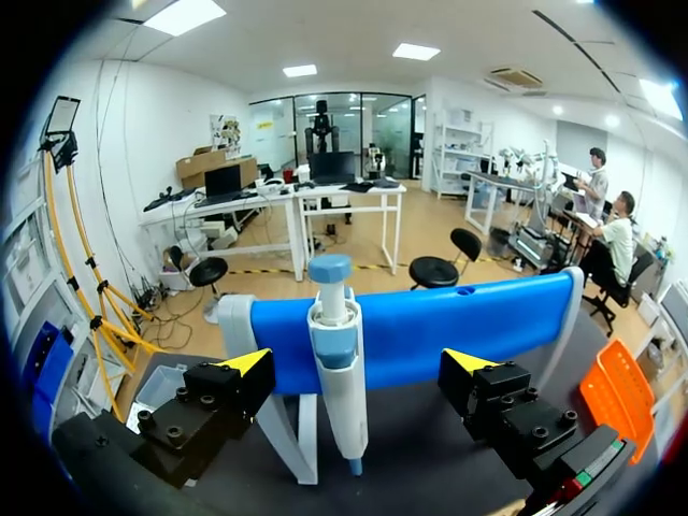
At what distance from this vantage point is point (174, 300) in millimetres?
1633

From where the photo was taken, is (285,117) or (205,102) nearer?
(205,102)

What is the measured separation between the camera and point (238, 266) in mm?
2119

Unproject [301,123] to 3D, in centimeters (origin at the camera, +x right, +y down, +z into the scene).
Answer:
(-128.6, -349.1, 454.3)

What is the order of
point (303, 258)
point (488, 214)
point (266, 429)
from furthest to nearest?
point (488, 214)
point (303, 258)
point (266, 429)

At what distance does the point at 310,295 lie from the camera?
1748mm

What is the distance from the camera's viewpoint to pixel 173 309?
1540mm

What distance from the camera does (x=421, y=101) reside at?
4.146 meters

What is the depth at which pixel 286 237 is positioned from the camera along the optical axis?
270.0cm

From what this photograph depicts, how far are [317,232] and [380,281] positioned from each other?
3.942 ft

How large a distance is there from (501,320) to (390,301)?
3.35 inches

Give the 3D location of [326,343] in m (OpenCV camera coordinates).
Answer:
(-0.012, 0.029, 0.087)

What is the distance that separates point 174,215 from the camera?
1371mm

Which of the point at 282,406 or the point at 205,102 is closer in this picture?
the point at 282,406

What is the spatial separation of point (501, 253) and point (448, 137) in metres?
2.814

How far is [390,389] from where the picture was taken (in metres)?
0.337

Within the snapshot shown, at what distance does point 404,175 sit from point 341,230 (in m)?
3.600

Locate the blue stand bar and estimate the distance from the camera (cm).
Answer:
(473,316), 13.1 cm
